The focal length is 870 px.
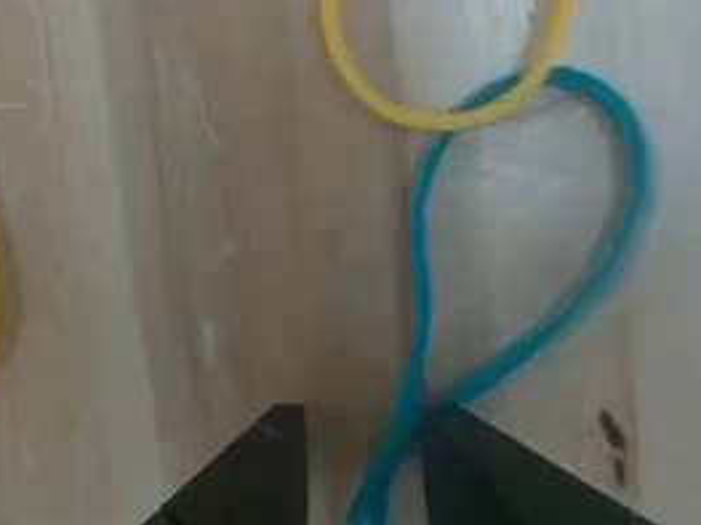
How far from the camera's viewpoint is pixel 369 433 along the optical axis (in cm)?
11.2

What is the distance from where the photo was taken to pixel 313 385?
0.110 metres

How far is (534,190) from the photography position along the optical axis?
4.27 inches

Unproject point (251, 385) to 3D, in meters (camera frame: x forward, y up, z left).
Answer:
(0.110, -0.016, 0.013)

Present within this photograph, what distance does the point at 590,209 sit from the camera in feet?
0.358

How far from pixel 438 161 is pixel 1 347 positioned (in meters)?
0.060

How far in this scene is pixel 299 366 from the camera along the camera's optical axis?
0.361 ft

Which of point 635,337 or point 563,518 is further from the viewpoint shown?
point 635,337

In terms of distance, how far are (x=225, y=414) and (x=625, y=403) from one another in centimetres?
5.1

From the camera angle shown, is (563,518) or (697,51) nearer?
(563,518)

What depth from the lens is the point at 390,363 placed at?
111mm

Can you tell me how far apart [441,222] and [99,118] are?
4.4 cm

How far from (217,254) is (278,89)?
0.021m

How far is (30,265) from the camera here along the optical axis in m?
0.106

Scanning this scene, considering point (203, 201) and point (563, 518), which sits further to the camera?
point (203, 201)

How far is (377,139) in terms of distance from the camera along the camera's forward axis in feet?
0.349

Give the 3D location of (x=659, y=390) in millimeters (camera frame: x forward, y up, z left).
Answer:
(113, -16, -39)

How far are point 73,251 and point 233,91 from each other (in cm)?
2.8

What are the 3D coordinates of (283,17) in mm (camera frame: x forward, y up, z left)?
(104, 29, 8)

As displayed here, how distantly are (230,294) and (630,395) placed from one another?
0.052 m

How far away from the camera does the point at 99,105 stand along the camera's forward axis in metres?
0.104
